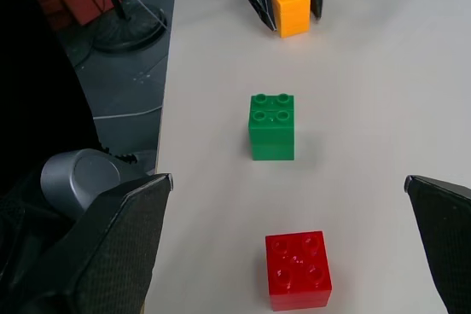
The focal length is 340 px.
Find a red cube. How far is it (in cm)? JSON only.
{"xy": [297, 270], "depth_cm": 16.8}
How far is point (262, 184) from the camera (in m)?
0.24
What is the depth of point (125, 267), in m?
0.07
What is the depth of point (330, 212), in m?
0.22
